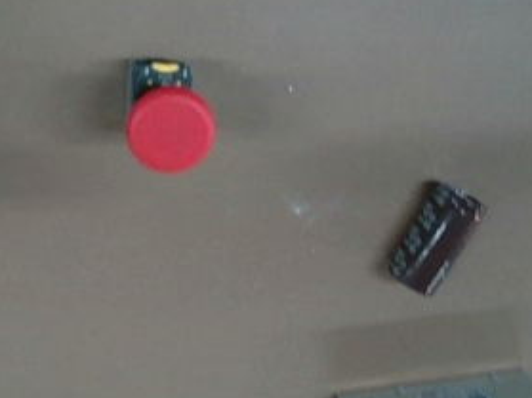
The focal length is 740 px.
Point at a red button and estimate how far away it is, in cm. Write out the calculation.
Position in the image: (170, 124)
Edge pixels: (126, 130), (214, 130)
Span in the image = 214 - 126 = 88 px
True span ≈ 3.7 cm
Distance from the camera = focal length × true span / span in the image = 740 × 3.7 / 88 = 31.1 cm
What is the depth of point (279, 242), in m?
0.427
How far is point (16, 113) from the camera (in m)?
0.381
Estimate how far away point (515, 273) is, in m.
0.458
